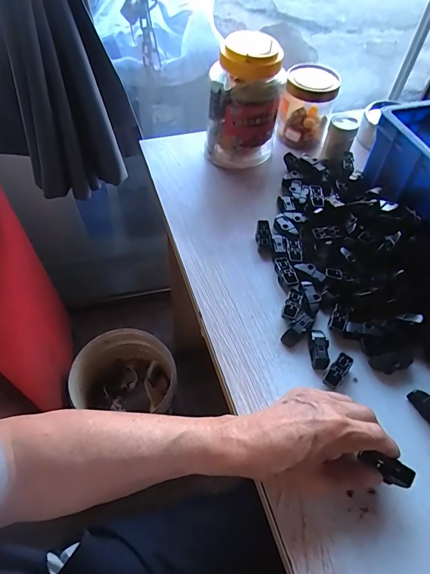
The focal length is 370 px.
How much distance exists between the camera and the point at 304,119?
2.088 ft

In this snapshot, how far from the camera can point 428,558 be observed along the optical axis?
31.5 centimetres

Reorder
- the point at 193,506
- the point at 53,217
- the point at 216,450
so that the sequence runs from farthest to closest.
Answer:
1. the point at 53,217
2. the point at 193,506
3. the point at 216,450

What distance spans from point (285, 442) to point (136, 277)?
1.209 metres

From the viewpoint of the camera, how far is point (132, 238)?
4.579 ft

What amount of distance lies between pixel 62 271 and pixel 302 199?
111.8cm

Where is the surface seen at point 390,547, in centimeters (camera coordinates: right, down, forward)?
(15.3, 22.7, 32.1)

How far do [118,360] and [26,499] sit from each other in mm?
791

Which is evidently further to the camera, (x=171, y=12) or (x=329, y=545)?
(x=171, y=12)

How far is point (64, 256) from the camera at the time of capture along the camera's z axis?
1181 mm

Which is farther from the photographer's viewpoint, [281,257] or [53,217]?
[53,217]

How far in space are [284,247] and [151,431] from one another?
11.22 inches

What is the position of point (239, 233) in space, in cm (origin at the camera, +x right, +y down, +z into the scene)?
(3.6, -7.8, 53.9)

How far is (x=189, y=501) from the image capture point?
21.98 inches

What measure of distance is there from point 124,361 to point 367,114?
0.883 m

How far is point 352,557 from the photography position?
316 millimetres

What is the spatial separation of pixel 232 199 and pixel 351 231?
191 millimetres

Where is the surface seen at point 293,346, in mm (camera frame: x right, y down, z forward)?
(90, 69, 426)

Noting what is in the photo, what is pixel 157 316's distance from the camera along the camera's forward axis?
4.186 ft

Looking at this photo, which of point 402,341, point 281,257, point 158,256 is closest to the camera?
point 402,341

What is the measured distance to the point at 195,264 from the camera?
0.493 metres

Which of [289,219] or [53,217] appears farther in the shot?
[53,217]

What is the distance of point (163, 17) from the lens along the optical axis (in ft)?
3.424
